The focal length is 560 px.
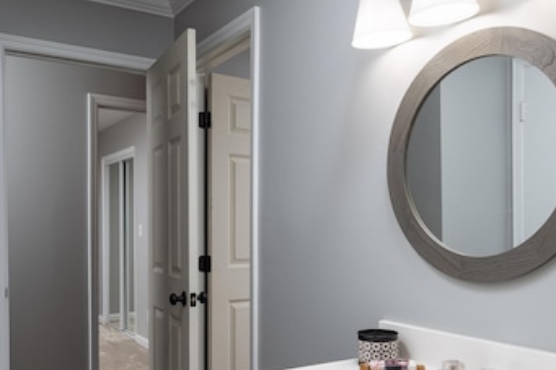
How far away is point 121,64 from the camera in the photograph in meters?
3.02

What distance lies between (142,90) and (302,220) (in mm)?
2560

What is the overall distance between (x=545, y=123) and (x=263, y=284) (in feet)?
4.29

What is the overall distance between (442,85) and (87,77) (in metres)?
3.03

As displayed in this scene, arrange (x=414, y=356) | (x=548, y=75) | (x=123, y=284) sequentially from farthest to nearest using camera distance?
(x=123, y=284) → (x=414, y=356) → (x=548, y=75)

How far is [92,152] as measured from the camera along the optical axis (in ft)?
12.8

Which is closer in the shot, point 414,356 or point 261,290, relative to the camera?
point 414,356

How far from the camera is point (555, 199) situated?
1.18m

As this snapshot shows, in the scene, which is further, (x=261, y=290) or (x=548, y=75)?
(x=261, y=290)

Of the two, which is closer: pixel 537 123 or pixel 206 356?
pixel 537 123

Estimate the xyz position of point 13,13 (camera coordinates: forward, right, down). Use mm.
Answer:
(2755, -1247, -798)

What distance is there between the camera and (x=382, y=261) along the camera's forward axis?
1.62 m

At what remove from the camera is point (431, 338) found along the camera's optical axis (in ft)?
4.63

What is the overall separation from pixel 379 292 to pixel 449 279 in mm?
272

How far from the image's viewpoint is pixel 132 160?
6.25m

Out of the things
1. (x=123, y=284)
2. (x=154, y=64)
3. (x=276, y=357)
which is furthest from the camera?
(x=123, y=284)

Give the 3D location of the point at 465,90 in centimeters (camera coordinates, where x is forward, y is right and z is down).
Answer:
(140, 46, -23)

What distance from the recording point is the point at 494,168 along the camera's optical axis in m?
1.34

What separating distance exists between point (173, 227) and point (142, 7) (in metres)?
1.28

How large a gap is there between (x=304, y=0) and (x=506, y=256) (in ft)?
3.96

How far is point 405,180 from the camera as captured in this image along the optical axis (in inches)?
60.5

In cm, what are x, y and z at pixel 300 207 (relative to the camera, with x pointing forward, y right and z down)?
(202, 8, 9)

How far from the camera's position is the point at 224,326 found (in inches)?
115
